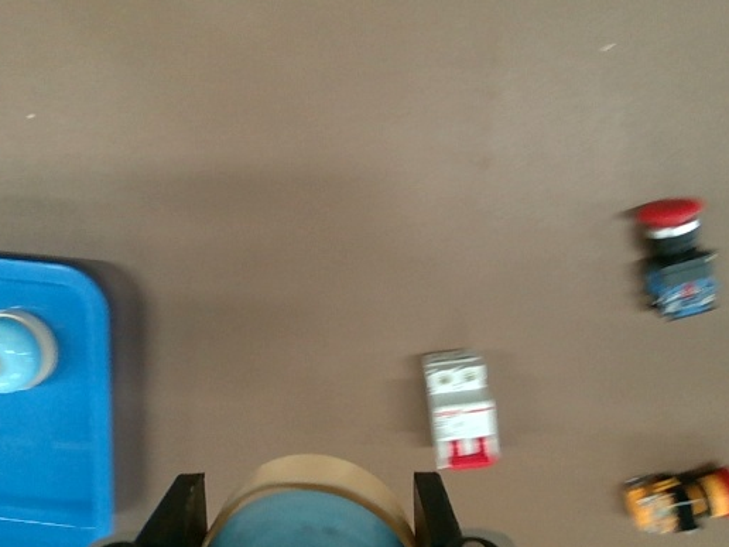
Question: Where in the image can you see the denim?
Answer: Not in this picture.

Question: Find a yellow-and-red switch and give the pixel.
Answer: (687, 501)

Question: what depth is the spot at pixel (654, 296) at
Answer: 39.7 cm.

